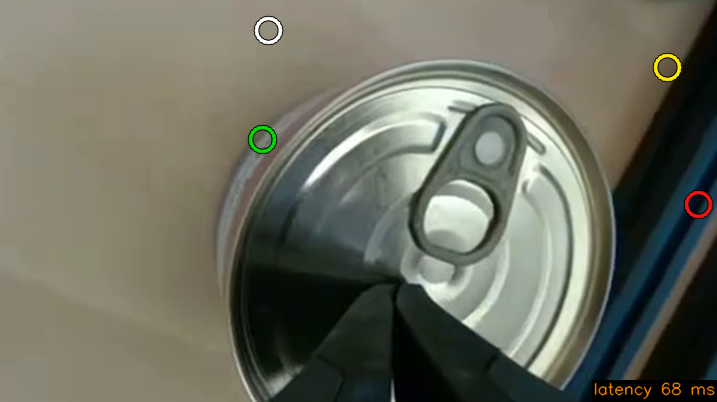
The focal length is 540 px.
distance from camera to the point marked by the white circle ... 4.7 inches
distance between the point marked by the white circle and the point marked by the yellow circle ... 4.5 inches
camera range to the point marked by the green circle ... 4.8 inches
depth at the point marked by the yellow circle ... 6.3 inches
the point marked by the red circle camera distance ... 6.4 inches
